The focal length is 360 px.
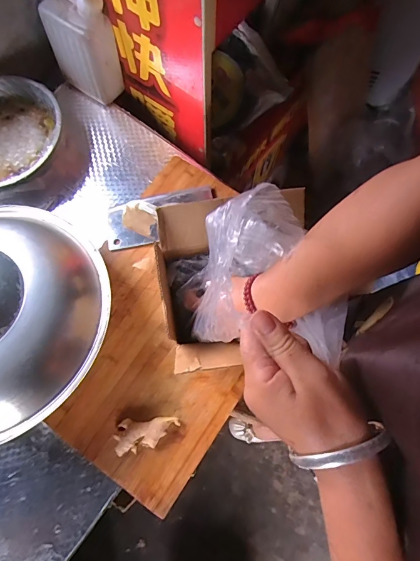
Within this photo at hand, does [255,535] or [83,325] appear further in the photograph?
[255,535]

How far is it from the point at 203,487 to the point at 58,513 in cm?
77.3

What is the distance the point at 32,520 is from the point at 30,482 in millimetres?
49

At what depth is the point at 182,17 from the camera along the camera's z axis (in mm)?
479

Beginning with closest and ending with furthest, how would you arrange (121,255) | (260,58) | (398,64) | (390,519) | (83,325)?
(390,519) → (83,325) → (121,255) → (260,58) → (398,64)

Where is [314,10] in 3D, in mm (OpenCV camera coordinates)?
(245, -630, 828)

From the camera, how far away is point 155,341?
56.9cm

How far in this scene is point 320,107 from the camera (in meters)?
1.116

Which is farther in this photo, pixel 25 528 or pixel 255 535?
pixel 255 535

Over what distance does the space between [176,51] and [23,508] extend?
70.7 cm

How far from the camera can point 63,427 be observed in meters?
0.546

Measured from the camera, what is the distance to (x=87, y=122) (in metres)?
0.690

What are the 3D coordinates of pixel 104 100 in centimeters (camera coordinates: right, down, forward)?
(-19.8, -33.9, 67.5)

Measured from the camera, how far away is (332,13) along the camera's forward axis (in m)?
0.819

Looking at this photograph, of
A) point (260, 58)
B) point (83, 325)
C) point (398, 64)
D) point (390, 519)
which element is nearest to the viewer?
point (390, 519)

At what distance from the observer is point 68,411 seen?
1.804 feet

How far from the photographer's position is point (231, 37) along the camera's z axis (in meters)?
0.689

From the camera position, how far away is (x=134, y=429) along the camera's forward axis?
1.729 ft

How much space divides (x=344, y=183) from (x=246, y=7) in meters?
0.814

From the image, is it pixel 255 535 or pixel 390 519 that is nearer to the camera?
pixel 390 519

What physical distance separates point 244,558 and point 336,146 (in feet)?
4.456

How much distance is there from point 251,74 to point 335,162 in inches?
25.00

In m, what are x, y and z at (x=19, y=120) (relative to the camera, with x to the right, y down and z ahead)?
(-0.345, -0.291, 0.652)
